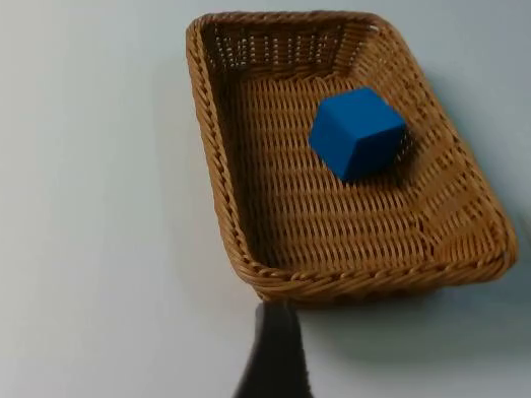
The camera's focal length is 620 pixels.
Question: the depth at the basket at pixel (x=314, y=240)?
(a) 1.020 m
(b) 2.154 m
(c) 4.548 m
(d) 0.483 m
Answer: d

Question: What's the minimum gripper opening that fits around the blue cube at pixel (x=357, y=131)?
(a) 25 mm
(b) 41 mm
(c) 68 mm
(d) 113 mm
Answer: c

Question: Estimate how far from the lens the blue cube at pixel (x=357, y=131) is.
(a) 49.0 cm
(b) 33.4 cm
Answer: a

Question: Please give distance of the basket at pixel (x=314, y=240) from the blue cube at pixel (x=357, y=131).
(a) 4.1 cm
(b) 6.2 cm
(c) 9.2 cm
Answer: c

